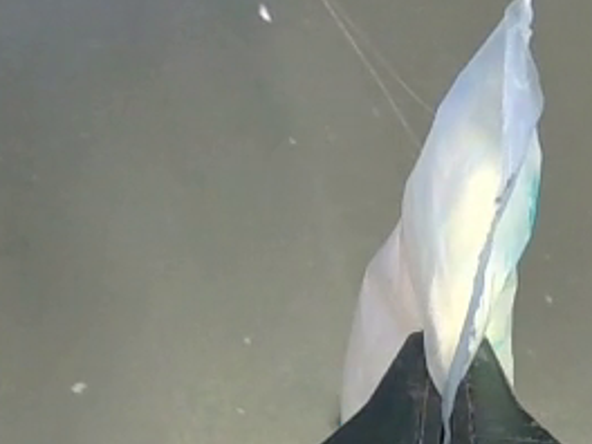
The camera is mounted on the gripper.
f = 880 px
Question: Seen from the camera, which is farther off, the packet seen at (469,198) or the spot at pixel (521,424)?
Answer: the packet seen at (469,198)

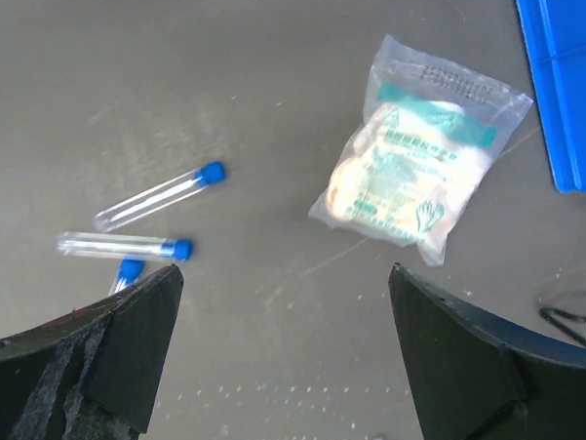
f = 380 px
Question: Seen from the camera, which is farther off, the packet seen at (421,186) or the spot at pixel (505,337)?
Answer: the packet seen at (421,186)

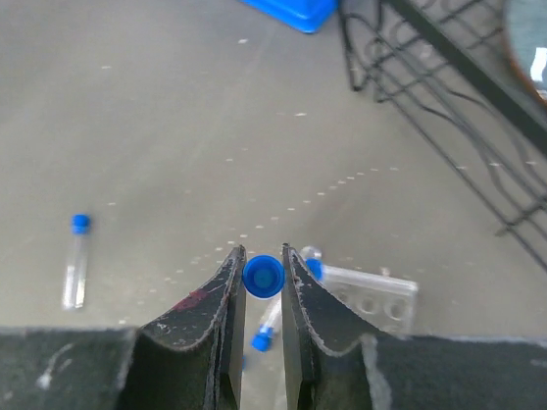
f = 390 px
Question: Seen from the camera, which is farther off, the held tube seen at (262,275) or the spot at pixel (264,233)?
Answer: the spot at pixel (264,233)

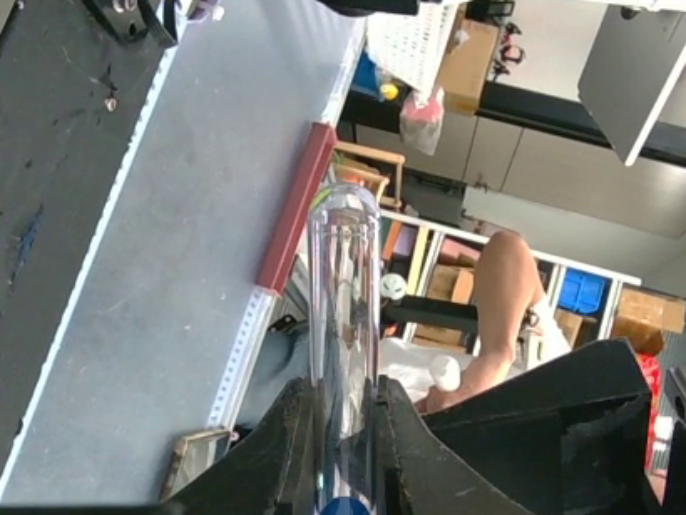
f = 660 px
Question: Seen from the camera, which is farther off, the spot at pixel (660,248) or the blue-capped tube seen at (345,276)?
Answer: the spot at pixel (660,248)

